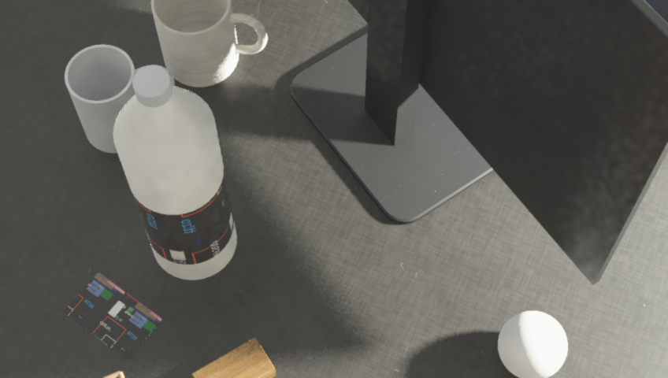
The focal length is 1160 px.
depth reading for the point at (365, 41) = 130.1cm
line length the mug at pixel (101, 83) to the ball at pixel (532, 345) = 53.3cm
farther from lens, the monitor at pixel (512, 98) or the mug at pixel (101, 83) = the mug
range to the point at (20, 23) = 132.6cm
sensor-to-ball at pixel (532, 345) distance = 108.2cm
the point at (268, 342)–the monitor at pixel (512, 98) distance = 35.5cm
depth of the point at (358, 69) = 128.4cm
